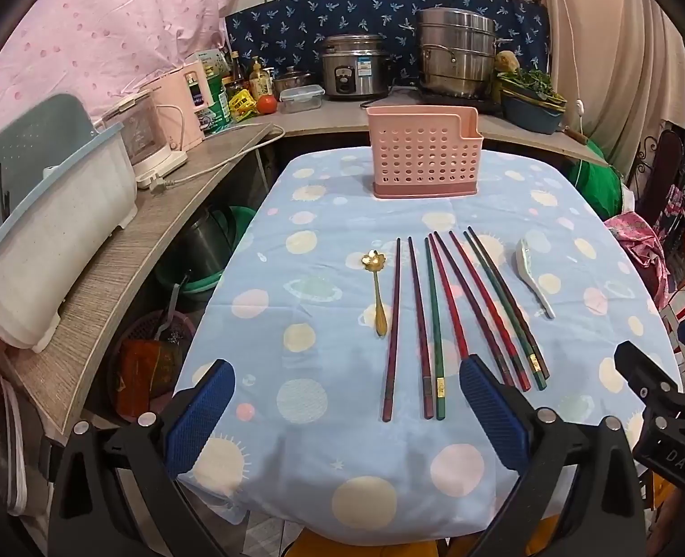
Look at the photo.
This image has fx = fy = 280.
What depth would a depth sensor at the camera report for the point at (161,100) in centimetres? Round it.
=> 48 cm.
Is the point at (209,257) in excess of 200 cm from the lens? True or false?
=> False.
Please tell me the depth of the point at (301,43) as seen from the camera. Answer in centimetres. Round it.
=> 89 cm.
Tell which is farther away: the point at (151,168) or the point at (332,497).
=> The point at (151,168).
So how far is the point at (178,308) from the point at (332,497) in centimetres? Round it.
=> 65 cm.
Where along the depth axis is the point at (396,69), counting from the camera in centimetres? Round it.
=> 95 cm.
